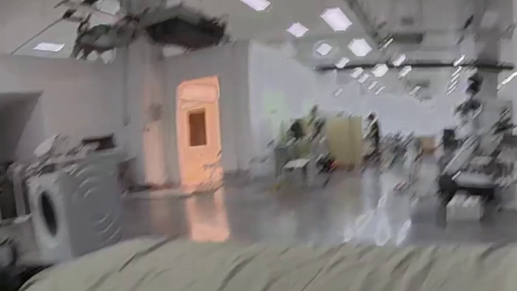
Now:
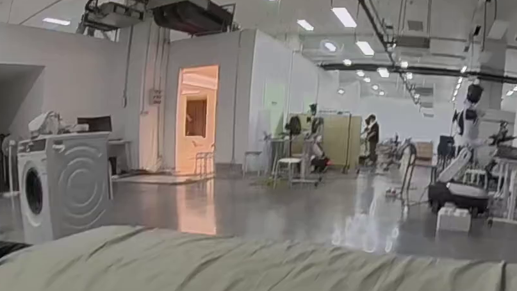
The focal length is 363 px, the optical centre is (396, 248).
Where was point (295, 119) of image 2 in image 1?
[296, 123]
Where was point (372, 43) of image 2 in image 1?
[365, 42]
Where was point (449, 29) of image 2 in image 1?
[441, 23]
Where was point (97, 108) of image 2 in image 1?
[99, 128]
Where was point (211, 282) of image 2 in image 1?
[249, 283]
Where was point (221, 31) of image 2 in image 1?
[214, 44]
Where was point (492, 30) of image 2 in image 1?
[483, 20]
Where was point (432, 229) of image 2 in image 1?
[443, 219]
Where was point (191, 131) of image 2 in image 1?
[194, 142]
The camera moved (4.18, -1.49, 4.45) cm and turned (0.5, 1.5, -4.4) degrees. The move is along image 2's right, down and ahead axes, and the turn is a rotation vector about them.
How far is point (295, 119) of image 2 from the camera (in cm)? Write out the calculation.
Match in image 1: (296, 123)
Lens distortion: too large to triangulate
Estimated depth ≈ 592.1 cm
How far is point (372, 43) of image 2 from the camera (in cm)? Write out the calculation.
Match in image 1: (365, 42)
Lens distortion: too large to triangulate
Estimated depth ≈ 713.6 cm
